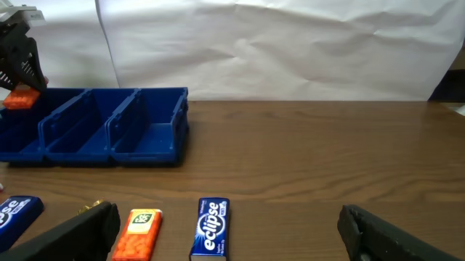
To blur out the part of the orange box near (136, 242) for privacy, which half of the image should I blur, right or left?
Left
After turning this image 90 degrees to the right, is the orange box near (136, 242) in the top or bottom half?
Top
